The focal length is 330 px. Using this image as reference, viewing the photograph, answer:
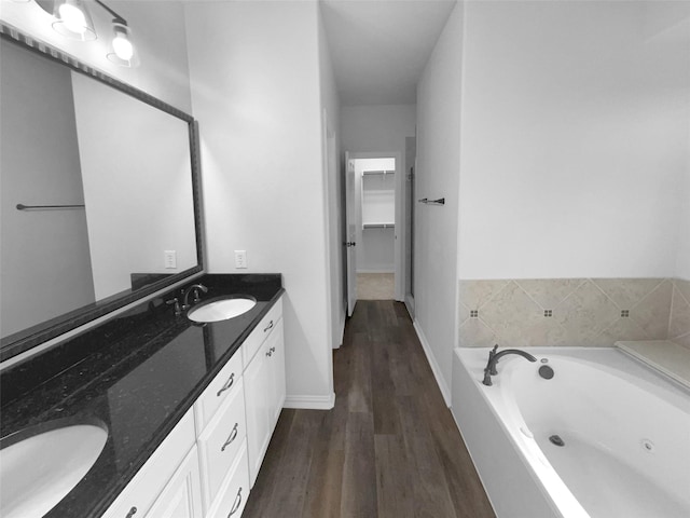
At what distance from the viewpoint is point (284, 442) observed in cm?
202

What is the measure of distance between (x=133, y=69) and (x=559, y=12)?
92.6 inches

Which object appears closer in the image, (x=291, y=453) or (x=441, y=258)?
(x=291, y=453)

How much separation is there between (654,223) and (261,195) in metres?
2.48

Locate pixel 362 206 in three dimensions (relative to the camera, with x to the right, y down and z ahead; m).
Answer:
(0.36, -1.05, 6.67)

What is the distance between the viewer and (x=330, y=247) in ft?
8.49

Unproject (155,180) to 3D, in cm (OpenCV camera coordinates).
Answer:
(-102, -42, 179)

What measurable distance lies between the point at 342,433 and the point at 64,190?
6.25 feet

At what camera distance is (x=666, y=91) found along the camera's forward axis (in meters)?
1.98

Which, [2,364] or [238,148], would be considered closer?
[2,364]

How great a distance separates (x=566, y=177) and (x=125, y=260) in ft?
8.15

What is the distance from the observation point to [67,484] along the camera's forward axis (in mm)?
767

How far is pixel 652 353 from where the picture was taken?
6.56 ft

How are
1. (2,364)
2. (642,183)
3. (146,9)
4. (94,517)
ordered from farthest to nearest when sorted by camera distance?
1. (642,183)
2. (146,9)
3. (2,364)
4. (94,517)

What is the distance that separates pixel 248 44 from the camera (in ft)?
6.65

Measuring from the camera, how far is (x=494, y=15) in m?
1.94

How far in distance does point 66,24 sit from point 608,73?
2.70 metres

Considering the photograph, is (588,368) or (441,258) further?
(441,258)

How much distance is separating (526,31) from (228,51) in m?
1.80

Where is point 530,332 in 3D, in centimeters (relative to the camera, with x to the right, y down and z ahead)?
(123, 49, 220)

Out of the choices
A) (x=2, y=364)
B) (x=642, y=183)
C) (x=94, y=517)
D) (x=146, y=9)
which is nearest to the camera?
(x=94, y=517)

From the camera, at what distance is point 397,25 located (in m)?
2.41

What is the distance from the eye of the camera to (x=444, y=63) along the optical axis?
7.91 ft
